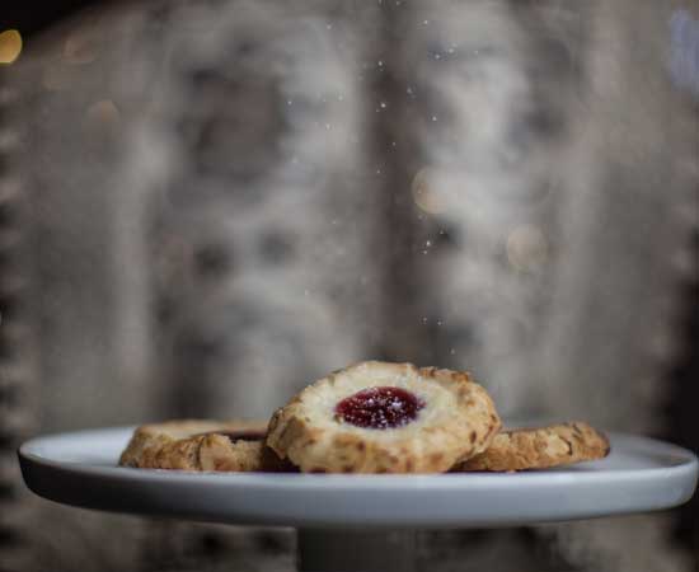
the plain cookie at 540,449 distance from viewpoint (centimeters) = 44.2
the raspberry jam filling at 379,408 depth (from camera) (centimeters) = 42.3
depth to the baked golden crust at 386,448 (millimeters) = 395
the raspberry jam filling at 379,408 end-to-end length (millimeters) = 25
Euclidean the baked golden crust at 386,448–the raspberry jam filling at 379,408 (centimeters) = 2.9
